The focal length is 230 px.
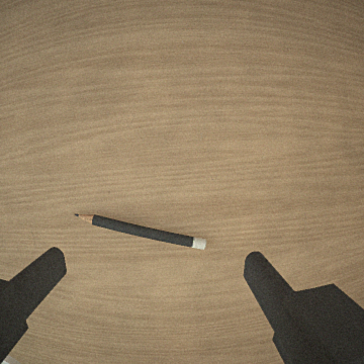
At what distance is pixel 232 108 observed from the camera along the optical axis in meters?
0.21

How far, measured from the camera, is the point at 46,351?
24.9cm

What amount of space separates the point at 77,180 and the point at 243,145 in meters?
0.17

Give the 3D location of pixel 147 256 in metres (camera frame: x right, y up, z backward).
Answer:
(-0.036, -0.077, -0.228)

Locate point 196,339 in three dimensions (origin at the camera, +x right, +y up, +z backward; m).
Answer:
(0.019, -0.203, -0.248)

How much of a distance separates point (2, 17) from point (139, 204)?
1.011ft

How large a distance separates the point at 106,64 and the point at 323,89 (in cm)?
23.5

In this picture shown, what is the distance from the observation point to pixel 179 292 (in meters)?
0.24

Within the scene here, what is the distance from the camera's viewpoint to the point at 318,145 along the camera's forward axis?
8.58 inches

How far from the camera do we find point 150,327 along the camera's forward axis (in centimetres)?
24.3

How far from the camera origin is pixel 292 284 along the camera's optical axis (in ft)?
0.79

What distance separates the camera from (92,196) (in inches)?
8.53

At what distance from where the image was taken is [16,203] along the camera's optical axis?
214 millimetres

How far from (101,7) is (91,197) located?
0.21 meters

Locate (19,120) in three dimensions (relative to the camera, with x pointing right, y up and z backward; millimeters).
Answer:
(-178, 67, -201)

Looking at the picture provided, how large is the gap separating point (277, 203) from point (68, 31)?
0.29m

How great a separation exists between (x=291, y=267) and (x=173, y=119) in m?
0.21

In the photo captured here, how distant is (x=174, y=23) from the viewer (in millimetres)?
194
